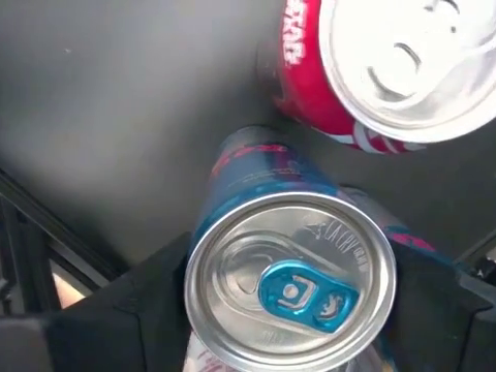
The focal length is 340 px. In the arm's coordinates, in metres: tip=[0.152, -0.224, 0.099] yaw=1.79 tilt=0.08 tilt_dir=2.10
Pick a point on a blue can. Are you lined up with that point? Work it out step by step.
Blue can: at (291, 289)
Spot straight below the gripper: (278, 248)
Gap right in the image ≈ -0.002 m
Gap up in the image ≈ 0.006 m (as if seen from straight overhead; perspective puts the point's pixel below the landing spot)
Image right, in the arm's axes = (cos(yaw), sin(yaw)) = (cos(1.79), sin(1.79)) = (-0.217, 0.976)
Image up, in the arm's axes = (-sin(yaw), cos(yaw)) = (-0.976, -0.217)
Move = gap right × image right + gap up × image up = -0.002 × (-0.217, 0.976) + 0.006 × (-0.976, -0.217) = (-0.005, -0.003) m
Goal = tip + move = (0.152, -0.224) + (-0.005, -0.003) = (0.147, -0.227) m
Distance to move = √((-0.005)² + (-0.003)²) = 0.006 m
Lined up (within 0.02 m)? 0.006 < 0.02, so yes
